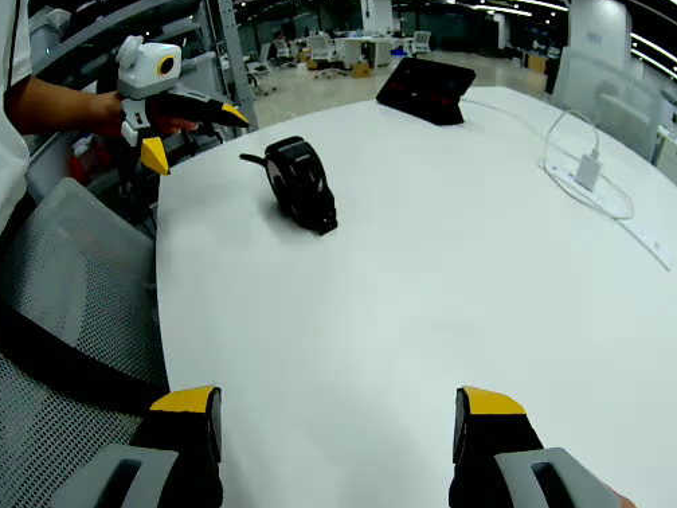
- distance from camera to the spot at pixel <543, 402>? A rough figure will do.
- 154 millimeters
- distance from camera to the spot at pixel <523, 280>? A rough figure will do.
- 233 millimeters
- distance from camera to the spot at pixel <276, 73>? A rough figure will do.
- 4055 millimeters
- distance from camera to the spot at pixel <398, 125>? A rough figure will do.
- 489 millimeters
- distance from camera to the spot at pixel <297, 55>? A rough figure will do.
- 4067 millimeters
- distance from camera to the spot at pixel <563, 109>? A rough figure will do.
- 688 millimeters
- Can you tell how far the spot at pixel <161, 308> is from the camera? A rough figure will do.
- 244 millimeters
